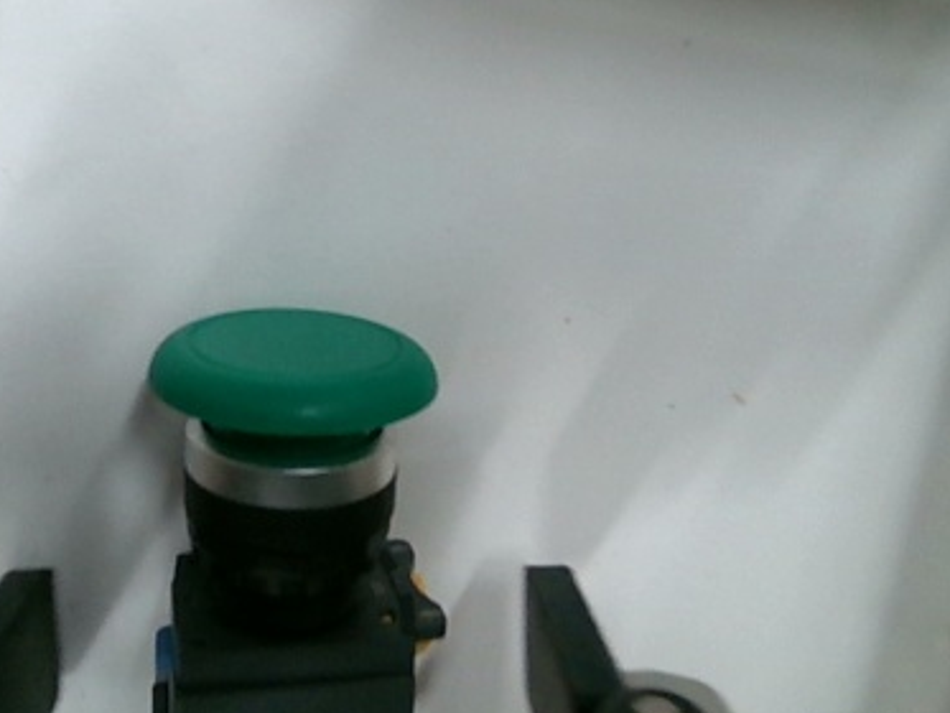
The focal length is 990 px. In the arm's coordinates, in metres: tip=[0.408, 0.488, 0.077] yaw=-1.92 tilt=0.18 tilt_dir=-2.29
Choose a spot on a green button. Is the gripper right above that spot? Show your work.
Green button: pixel (283, 373)
Spot straight below the gripper: (289, 602)
Offset right in the image ≈ -0.003 m
Offset up in the image ≈ 0.049 m
Image right, in the arm's axes = (cos(yaw), sin(yaw)) = (cos(-1.92), sin(-1.92)) = (-0.342, -0.940)
Image up, in the arm's axes = (-sin(yaw), cos(yaw)) = (0.940, -0.342)
Move = offset right * image right + offset up * image up = -0.003 * (-0.342, -0.940) + 0.049 * (0.940, -0.342) = (0.047, -0.014) m
Target = tip + move = (0.408, 0.488) + (0.047, -0.014) = (0.455, 0.474) m
Distance to move = sqrt(0.047^2 + (-0.014)^2) = 0.049 m
Lined up (within 0.02 m)? 0.049 >= 0.02, so no
